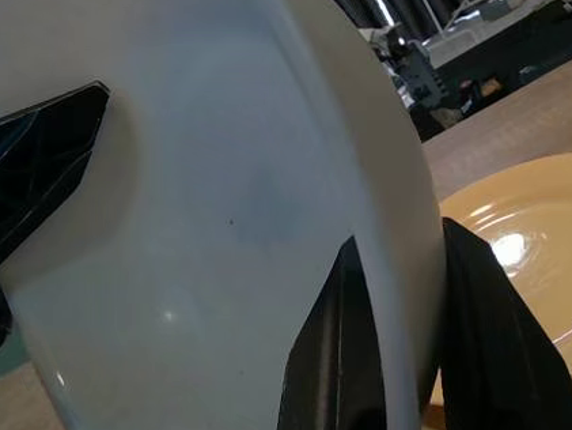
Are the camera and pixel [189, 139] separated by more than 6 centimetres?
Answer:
Yes
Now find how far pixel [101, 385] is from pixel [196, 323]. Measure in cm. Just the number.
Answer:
3.5
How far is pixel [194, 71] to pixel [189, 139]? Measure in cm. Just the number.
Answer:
2.0
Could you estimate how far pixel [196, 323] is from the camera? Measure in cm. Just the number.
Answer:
15.9
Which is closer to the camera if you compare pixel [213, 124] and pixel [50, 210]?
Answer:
pixel [213, 124]
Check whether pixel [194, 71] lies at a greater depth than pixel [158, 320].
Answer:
No
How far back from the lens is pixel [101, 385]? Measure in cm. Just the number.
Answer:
16.9
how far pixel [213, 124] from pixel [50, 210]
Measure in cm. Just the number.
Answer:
6.4
